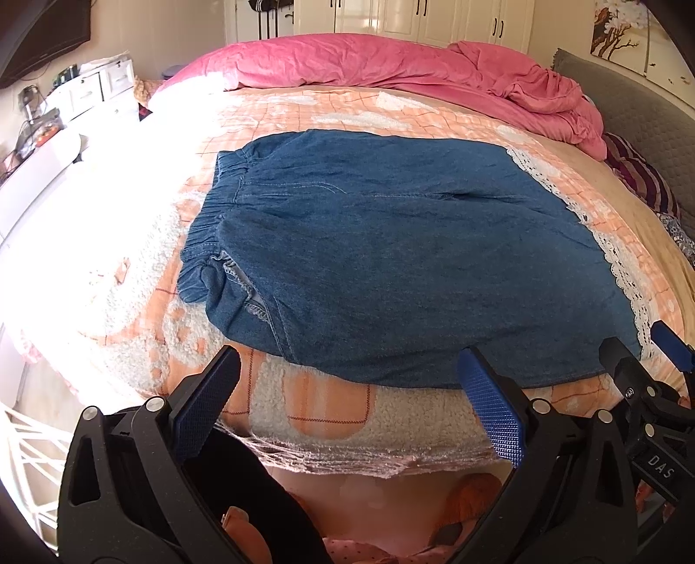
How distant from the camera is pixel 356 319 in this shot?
153 mm

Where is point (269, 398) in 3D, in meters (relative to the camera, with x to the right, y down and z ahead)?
(-0.050, 0.077, 0.153)

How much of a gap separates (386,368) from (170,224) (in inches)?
9.34

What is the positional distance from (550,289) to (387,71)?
824 mm

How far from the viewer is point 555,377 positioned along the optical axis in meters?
0.146

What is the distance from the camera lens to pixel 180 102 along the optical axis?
2.044 feet

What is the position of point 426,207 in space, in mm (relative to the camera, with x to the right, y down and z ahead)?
(72, -63, 230)

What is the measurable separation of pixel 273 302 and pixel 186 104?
83.6 centimetres

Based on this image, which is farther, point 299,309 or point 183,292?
point 183,292

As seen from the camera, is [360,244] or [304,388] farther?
[360,244]

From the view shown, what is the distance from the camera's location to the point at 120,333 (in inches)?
6.23

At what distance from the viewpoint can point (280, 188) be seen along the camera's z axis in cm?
23.1

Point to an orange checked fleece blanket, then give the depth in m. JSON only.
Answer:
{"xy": [329, 411], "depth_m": 0.152}

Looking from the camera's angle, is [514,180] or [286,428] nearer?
[286,428]

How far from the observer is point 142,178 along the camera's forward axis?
293 millimetres

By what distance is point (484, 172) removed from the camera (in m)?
0.275

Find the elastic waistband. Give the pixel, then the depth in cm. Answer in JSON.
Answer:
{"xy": [216, 203], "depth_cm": 21.5}

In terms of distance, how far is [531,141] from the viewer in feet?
1.710

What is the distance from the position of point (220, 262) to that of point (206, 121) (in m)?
0.462
